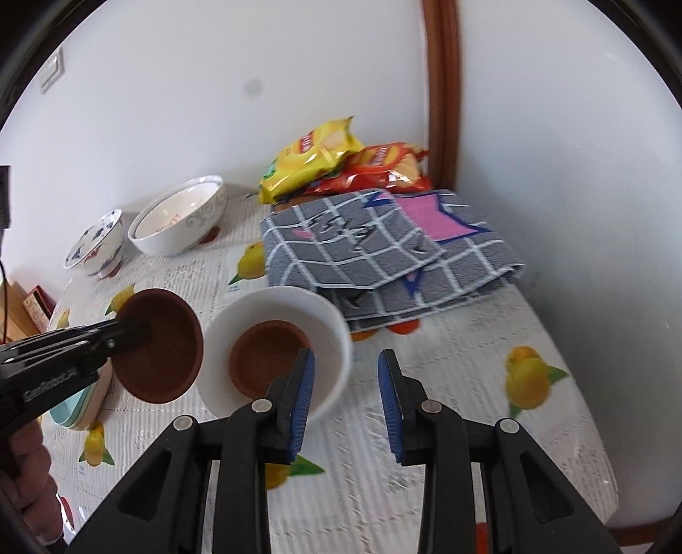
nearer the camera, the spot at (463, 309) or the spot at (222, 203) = the spot at (463, 309)
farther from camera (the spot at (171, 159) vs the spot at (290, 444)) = the spot at (171, 159)
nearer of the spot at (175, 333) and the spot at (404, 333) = the spot at (175, 333)
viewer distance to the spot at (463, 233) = 27.8 cm
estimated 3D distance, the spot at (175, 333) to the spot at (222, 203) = 31.2 cm
